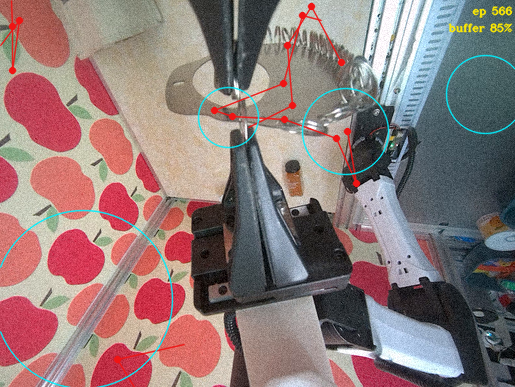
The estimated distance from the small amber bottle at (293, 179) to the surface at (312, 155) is 80 millimeters.
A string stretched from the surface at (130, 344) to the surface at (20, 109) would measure 663 millimeters.
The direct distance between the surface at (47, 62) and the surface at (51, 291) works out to 586 millimeters.
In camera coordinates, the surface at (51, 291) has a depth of 556 millimeters.
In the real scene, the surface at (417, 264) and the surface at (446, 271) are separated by 398 millimeters, point to point.
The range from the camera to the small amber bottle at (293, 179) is 667 millimeters.
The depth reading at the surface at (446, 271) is 660 millimeters.
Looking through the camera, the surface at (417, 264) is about 382 millimeters away.
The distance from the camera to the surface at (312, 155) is 647 millimeters.
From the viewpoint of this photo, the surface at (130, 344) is 608 millimeters away.
